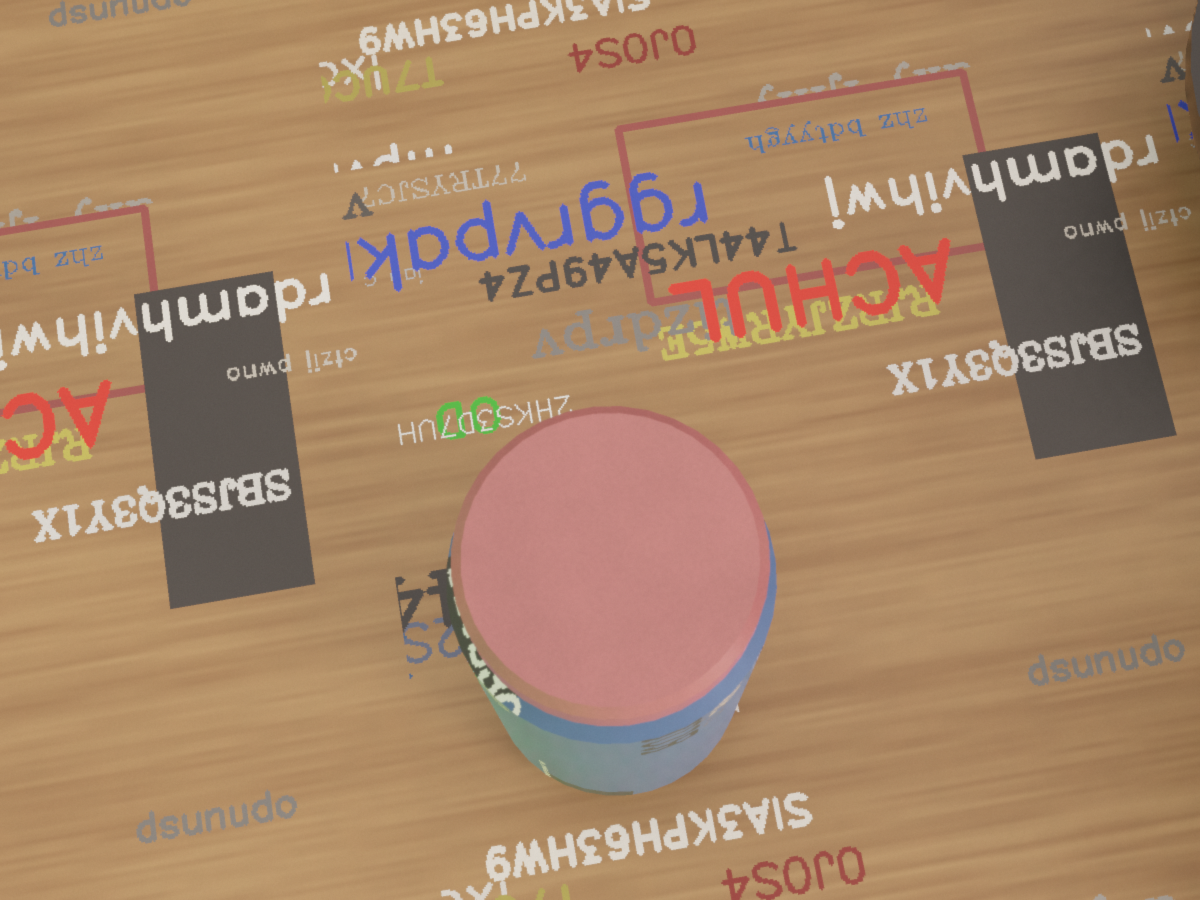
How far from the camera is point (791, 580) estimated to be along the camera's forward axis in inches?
19.89

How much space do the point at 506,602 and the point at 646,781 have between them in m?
0.120

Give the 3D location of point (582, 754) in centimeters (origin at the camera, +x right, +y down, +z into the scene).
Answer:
(-0.4, 6.3, 38.9)

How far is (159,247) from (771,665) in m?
0.207

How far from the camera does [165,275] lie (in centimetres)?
53.0

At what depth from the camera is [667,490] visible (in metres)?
0.355

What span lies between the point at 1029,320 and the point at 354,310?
18.8 cm

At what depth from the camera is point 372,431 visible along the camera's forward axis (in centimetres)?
51.8

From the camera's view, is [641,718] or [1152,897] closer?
[641,718]

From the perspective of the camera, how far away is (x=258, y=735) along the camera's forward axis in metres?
0.497

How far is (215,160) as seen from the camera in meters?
0.539

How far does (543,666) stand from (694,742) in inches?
2.91

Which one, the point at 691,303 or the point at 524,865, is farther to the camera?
the point at 691,303

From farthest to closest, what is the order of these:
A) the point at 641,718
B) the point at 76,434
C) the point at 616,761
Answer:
the point at 76,434 → the point at 616,761 → the point at 641,718

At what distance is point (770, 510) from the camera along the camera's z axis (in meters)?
0.510

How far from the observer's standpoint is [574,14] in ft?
1.801

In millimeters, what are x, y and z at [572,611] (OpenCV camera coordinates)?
(-5, 30, 350)

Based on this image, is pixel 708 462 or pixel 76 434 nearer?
pixel 708 462

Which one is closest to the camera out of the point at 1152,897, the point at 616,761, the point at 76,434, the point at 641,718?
the point at 641,718

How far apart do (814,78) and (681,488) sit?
0.735 ft

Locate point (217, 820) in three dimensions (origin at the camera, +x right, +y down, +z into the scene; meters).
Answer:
(-0.100, 0.097, 0.491)

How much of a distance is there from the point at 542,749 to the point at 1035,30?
10.55 inches

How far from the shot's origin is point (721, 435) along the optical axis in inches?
20.30
